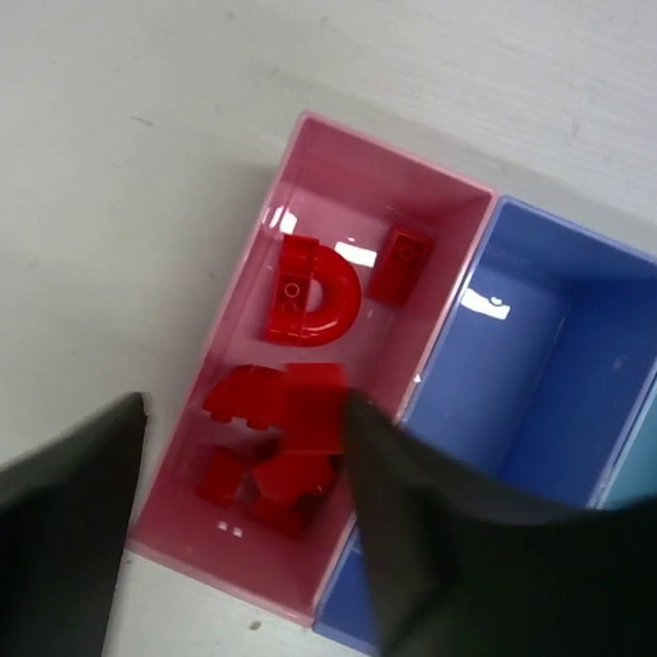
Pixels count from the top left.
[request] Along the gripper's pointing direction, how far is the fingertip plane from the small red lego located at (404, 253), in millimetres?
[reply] 98
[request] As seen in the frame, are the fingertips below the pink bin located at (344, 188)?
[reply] yes
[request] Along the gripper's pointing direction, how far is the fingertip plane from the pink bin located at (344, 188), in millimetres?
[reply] 122
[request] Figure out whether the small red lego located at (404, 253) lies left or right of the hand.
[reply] right
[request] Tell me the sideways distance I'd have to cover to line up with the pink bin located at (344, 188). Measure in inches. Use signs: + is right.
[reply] 1.7
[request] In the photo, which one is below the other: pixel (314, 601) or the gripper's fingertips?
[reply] pixel (314, 601)
